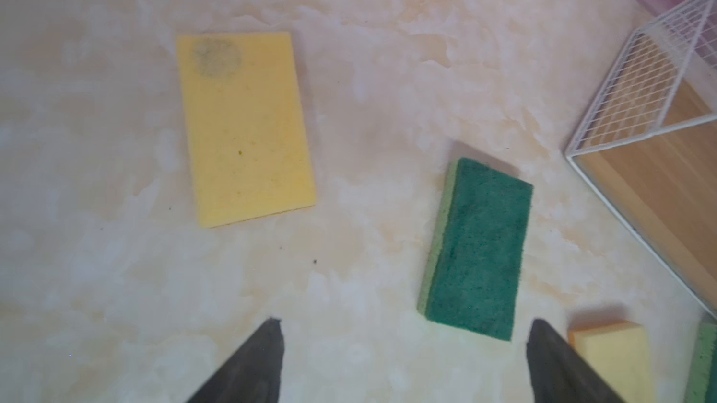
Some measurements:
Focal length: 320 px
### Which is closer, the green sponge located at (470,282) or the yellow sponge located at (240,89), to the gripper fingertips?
green sponge

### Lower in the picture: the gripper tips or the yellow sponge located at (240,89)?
the gripper tips

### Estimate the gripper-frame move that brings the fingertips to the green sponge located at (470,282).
right: 52 mm, down: 95 mm, forward: 108 mm

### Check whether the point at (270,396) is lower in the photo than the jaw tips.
yes

